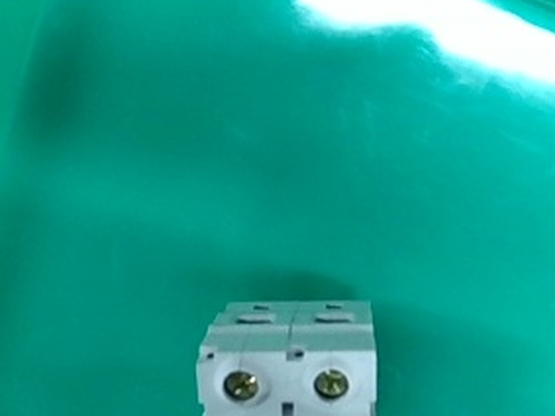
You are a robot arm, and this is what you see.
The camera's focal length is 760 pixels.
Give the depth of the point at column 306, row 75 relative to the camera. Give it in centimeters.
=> 18.6 cm
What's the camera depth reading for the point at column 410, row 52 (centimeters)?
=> 18.3 cm
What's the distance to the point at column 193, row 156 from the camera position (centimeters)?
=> 19.3 cm
